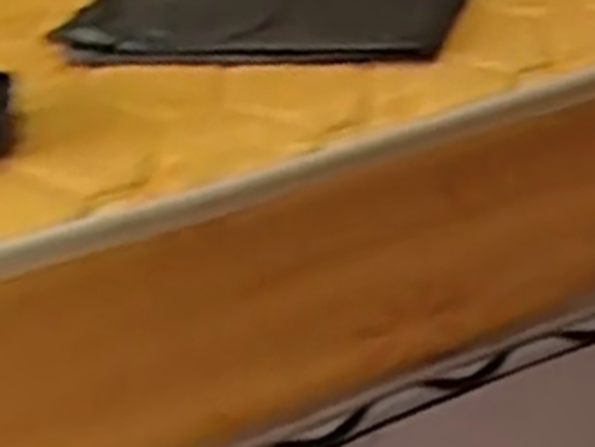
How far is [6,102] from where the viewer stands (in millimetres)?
821

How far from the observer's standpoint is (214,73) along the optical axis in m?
0.864

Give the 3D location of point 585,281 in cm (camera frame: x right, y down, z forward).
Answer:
(21.9, 4.4, 87.2)

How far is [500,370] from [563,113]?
7.62 inches

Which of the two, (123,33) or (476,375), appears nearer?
(476,375)

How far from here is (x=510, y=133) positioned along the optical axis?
77.8 cm

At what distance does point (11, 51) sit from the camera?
93.7 centimetres

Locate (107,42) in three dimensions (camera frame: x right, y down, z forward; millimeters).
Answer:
(-147, -141, 921)

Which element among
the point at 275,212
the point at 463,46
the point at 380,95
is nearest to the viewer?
the point at 275,212

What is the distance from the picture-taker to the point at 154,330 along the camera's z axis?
0.736 metres

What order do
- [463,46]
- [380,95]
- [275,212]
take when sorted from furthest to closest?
[463,46], [380,95], [275,212]

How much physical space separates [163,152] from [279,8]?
0.790 ft

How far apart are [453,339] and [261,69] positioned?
0.242 metres

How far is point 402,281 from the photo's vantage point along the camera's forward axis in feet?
2.622

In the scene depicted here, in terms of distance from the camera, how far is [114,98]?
2.774 feet

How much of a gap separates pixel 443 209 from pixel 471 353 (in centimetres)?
12.2

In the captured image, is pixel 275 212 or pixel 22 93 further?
pixel 22 93

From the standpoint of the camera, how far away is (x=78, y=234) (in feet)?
2.205

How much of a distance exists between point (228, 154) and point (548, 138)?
0.736ft

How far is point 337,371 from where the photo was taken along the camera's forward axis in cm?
81.1

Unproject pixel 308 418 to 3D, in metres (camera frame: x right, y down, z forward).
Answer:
(0.008, 0.132, 0.791)

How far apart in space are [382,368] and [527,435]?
0.138 m
